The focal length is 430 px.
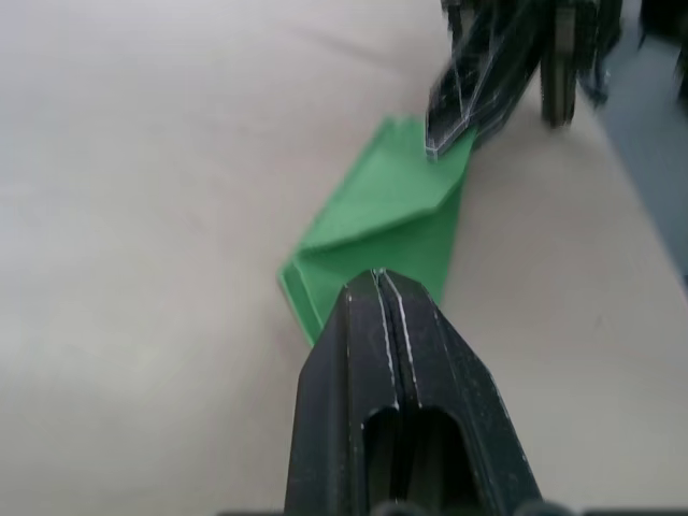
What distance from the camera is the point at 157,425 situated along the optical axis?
3.73 inches

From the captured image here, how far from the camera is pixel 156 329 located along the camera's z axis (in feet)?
0.347

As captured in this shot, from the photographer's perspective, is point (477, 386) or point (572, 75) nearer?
point (477, 386)

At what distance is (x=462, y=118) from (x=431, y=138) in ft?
0.046

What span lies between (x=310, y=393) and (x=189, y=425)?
4.9 centimetres

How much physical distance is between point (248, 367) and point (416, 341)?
0.179 ft

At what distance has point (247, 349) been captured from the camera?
0.108 meters

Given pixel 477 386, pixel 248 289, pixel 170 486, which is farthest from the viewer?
pixel 248 289

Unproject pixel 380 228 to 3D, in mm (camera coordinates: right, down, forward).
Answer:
(11, -7, 125)

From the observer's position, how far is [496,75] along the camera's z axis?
0.476 ft

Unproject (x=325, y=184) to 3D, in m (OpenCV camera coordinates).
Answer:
(-0.006, -0.024, 0.147)

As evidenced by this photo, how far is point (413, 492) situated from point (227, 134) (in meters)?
0.130

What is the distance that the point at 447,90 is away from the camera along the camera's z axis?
0.491 ft

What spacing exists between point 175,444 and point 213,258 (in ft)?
0.161

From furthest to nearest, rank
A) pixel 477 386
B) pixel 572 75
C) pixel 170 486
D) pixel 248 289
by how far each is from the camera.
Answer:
pixel 572 75 → pixel 248 289 → pixel 170 486 → pixel 477 386

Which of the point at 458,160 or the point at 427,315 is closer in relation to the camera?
the point at 427,315

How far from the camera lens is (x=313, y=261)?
4.76 inches

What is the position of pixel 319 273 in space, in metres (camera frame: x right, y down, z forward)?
(-0.006, 0.005, 0.115)

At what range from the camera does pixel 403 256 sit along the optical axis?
0.124m

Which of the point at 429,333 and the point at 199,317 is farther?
the point at 199,317

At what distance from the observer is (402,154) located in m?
0.143

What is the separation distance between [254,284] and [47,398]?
53mm

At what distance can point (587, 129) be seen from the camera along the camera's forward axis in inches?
8.38
